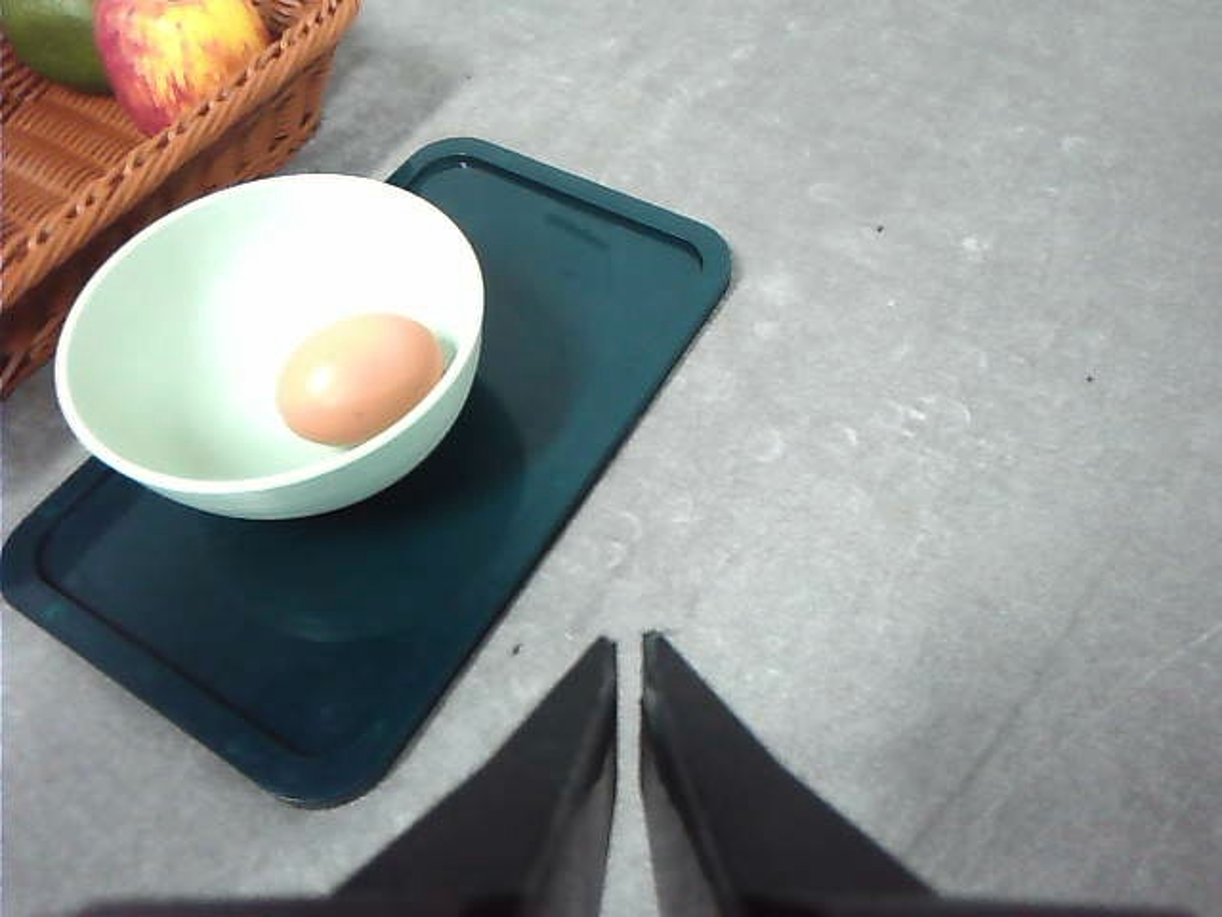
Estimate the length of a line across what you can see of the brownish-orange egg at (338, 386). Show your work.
True size ≈ 5.7 cm
Opposite edges: (282, 415), (434, 339)
Size in the image = √((434 − 282)² + (415 − 339)²) = 170 px
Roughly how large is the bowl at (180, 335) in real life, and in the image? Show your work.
True size ≈ 12.8 cm
Opposite edges: (58, 346), (478, 346)
Size in the image = 478 − 58 = 420 px
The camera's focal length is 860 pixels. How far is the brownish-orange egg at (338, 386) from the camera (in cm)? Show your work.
Depth = focal length × true size ÷ size in the image = 860 × 5.7 ÷ 170 = 28.8 cm
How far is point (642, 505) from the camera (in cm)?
30.7
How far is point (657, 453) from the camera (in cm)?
31.9
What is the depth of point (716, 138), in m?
0.413
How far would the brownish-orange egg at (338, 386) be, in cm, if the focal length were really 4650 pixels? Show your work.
Depth = focal length × true size ÷ size in the image = 4650 × 5.7 ÷ 170 = 155.9 cm
